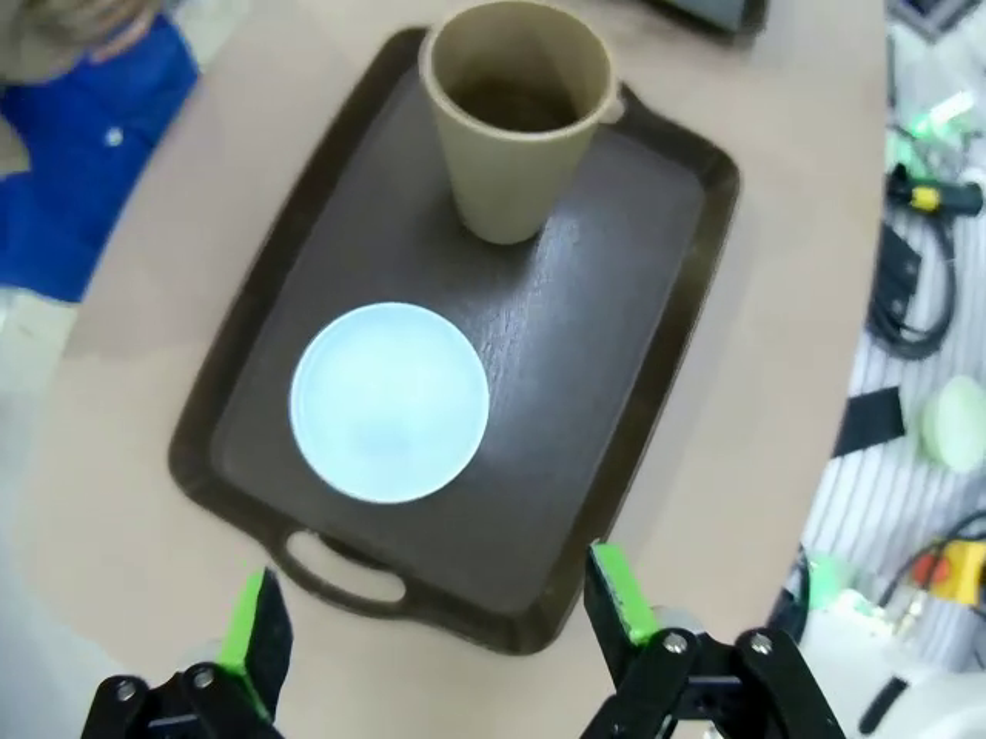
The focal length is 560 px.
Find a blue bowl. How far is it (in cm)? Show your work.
Position in the image: (390, 404)
Edge pixels: (318, 474), (459, 333)
Apparent size = √((459 - 318)² + (474 - 333)²) = 199 px
Physical size ≈ 11.6 cm
Depth = focal length · physical size / apparent size = 560 · 11.6 / 199 = 32.6 cm
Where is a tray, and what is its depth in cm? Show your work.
Position in the image: (617, 385)
Edge pixels: (263, 246), (656, 425)
Apparent size = √((656 - 263)² + (425 - 246)²) = 432 px
Physical size ≈ 28.7 cm
Depth = focal length · physical size / apparent size = 560 · 28.7 / 432 = 37.2 cm
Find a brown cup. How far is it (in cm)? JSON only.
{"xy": [516, 116], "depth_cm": 32.1}
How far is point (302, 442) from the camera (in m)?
0.31
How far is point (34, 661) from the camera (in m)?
1.14
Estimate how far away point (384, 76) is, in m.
0.38
